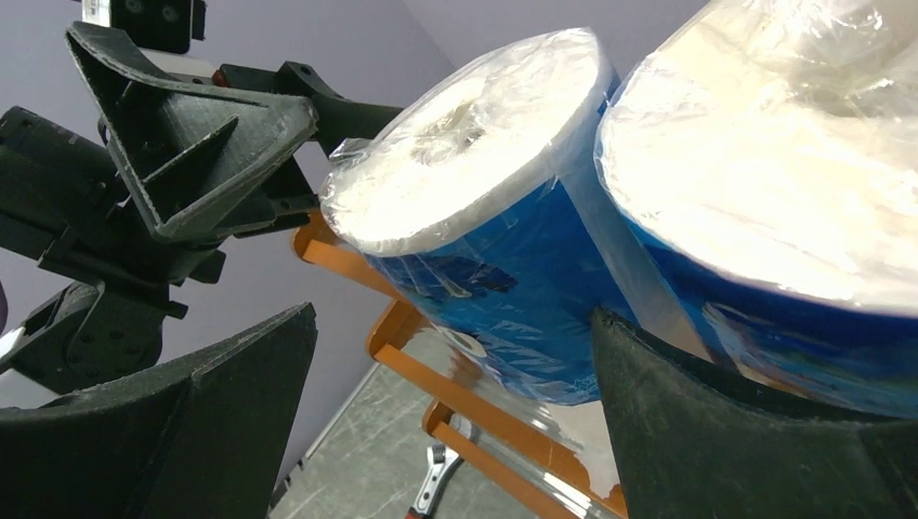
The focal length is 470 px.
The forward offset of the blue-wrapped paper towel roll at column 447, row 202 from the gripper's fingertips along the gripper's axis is 0.5 inches.
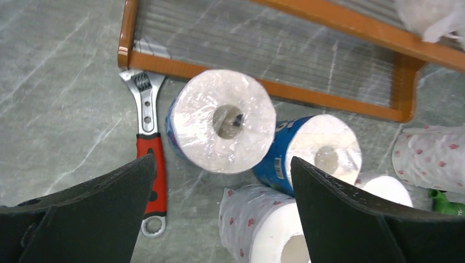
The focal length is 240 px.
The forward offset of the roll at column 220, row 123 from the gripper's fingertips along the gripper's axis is 3.0 inches.
